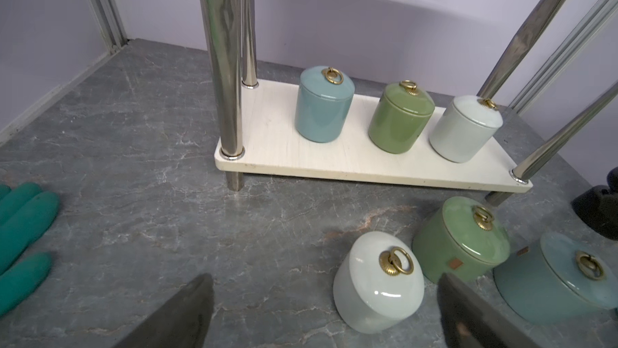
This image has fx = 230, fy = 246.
### If a scanner read this picture from top to bottom, which of the glossy white ceramic canister at <379, 277> or the pale blue canister at <327, 89> would get scanned first? Answer in JSON.
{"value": "the pale blue canister"}

### Suppose the picture is reflected across a vertical line. Would the pale blue canister at <327, 89> then sit to the right or left of the glossy green ceramic canister at <460, 243>? Answer in JSON.
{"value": "right"}

### From the wrist camera's view, which side of the glossy green ceramic canister at <460, 243> faces toward the gripper: left or right? Answer in JSON.
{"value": "left"}

